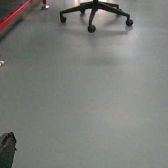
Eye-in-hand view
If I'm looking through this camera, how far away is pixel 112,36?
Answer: The camera sees pixel 112,36 at a depth of 188.6cm.
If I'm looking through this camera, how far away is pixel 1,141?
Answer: The camera sees pixel 1,141 at a depth of 9.1cm.
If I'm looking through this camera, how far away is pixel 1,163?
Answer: The camera sees pixel 1,163 at a depth of 8.5cm.
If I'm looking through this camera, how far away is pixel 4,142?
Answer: The camera sees pixel 4,142 at a depth of 9.0cm.
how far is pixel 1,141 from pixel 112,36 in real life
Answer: The direct distance between pixel 112,36 and pixel 1,141 works out to 185.4cm.
